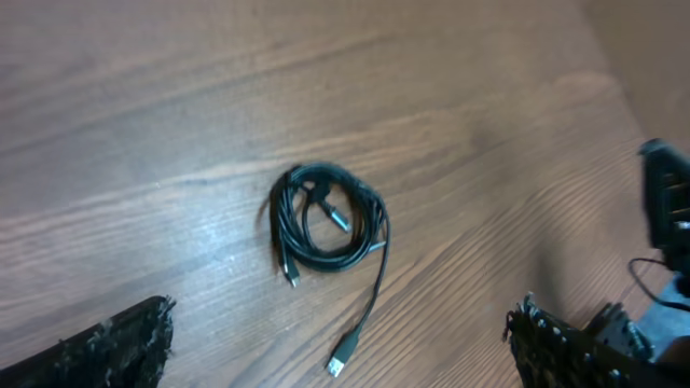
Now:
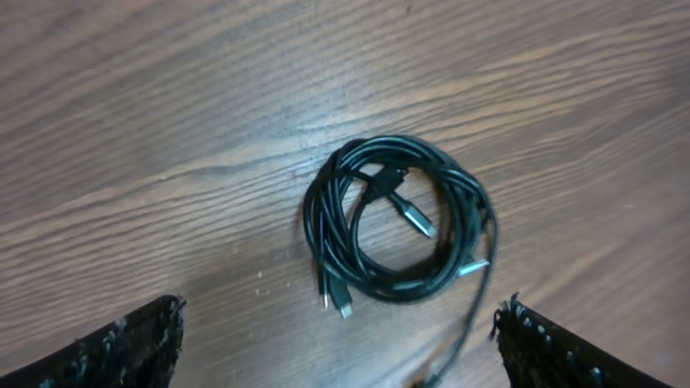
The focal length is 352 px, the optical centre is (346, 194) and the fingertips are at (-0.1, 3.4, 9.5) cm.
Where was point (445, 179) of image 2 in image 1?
[356, 191]
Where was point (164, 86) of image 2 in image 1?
[159, 122]
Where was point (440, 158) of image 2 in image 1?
[352, 179]
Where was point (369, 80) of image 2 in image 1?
[303, 128]
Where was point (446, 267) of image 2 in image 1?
[361, 247]
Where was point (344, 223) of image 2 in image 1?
[295, 218]
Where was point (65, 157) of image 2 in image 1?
[74, 167]
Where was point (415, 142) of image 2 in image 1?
[337, 167]
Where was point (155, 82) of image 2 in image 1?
[153, 118]
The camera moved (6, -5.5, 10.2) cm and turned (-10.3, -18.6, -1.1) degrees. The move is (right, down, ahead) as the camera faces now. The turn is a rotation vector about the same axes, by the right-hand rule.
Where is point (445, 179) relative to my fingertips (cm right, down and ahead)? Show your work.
Same point in image 1: (356, 191)
Lens distortion: small
Without the rotation = (356, 191) rotated by (10.3, 18.6, 1.1) degrees = (478, 125)
Disparity in y = 125 - 179 = -54 px
Pixels from centre = 125 - 194 = -69 px
Depth = (focal length * move down - pixels from centre * move ahead) / disparity = (352 * (-5.5) - (-69) * 10.2) / (-54) = (-1936 - (-703.8)) / (-54) = -1232.2 / (-54) = 22.8 cm
Right of the camera = (x - centre x) * depth / focal length = (445 - 346) * 22.8 / 352 = 6.4 cm
Down from the camera = (y - centre y) * depth / focal length = (179 - 194) * 22.8 / 352 = -1.0 cm
From the fingertips = (right, down, depth) - fingertips = (6.4, -1.0, 22.8) - (-0.1, 3.4, 9.5) = (6.5, -4.4, 13.3) cm
If I closed now, would that point be between the fingertips? no
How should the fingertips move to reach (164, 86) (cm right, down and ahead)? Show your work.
Same point in image 1: (159, 122)
Lens distortion: small
Without the rotation = (159, 122) rotated by (10.3, 18.6, 1.1) degrees = (284, 62)
Disparity in x = 284 - 164 = 120 px
Pixels from centre = 284 - 346 = -62 px
Depth = (focal length * move right - pixels from centre * move ahead) / disparity = (352 * 6 - (-62) * 10.2) / 120 = (2112 - (-632.4)) / 120 = 2744.4 / 120 = 22.9 cm
Right of the camera ≈ -12.0 cm
Down from the camera ≈ -7.1 cm
From the fingertips = (right, down, depth) - fingertips = (-12.0, -7.1, 22.9) - (-0.1, 3.4, 9.5) = (-11.9, -10.5, 13.4) cm
If I closed now, would that point be between the fingertips? no
